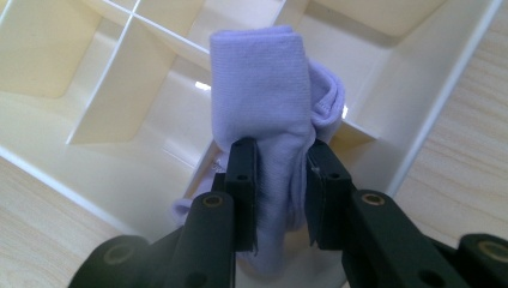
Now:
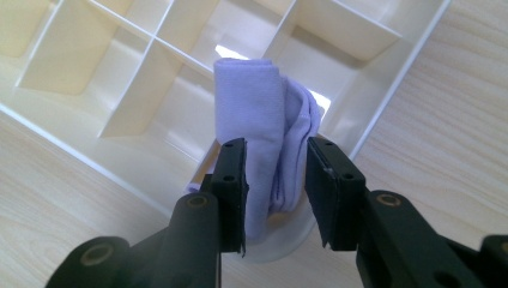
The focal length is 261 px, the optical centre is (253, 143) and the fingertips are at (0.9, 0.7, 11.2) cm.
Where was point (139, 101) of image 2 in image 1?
[122, 98]
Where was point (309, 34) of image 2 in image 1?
[327, 9]
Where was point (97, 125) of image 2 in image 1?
[69, 129]
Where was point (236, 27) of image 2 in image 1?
[239, 7]
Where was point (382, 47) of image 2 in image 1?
[423, 14]
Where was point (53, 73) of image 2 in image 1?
[19, 71]
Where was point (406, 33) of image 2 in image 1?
out of view
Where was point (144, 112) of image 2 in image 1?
[130, 113]
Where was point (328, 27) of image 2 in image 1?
out of view
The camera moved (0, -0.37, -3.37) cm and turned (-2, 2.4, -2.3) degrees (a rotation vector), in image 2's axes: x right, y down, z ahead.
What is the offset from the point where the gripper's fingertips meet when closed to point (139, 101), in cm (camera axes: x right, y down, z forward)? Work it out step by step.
In image 1: (122, 98)
Lens distortion: small
Corrected for the turn = (122, 98) rotated by (2, -2.4, 2.3) degrees = (109, 82)
Parallax in x = 109 - 139 = -30 px
Pixels from centre = 109 - 253 = -144 px
Depth = (focal length × move right - pixels from centre × move ahead) / parallax = (261 × 0 - (-144) × (-3.37)) / (-30) = (0 - 485.28) / (-30) = -485.28 / (-30) = 16.2 cm
Right of the camera = (x - centre x) × depth / focal length = (139 - 253) × 16.2 / 261 = -7.1 cm
Down from the camera = (y - centre y) × depth / focal length = (101 - 143) × 16.2 / 261 = -2.6 cm
From the fingertips = (right, down, depth) - fingertips = (-7.1, -2.6, 16.2) - (0.9, 0.7, 11.2) = (-8.0, -3.3, 5.0) cm
Between the fingers? no
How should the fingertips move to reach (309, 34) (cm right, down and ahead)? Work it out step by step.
In image 1: (327, 9)
Lens distortion: small
Corrected for the turn = (327, 9) rotated by (2, -2.4, 2.3) degrees = (322, 2)
Parallax in y = 2 - 34 = -32 px
Pixels from centre = 2 - 143 = -141 px
Depth = (focal length × move down - pixels from centre × move ahead) / parallax = (261 × (-0.37) - (-141) × (-3.37)) / (-32) = (-96.57 - 475.17) / (-32) = -571.74 / (-32) = 17.9 cm
Right of the camera = (x - centre x) × depth / focal length = (309 - 253) × 17.9 / 261 = 3.8 cm
Down from the camera = (y - centre y) × depth / focal length = (34 - 143) × 17.9 / 261 = -7.5 cm
From the fingertips = (right, down, depth) - fingertips = (3.8, -7.5, 17.9) - (0.9, 0.7, 11.2) = (2.9, -8.2, 6.7) cm
Between the fingers? no
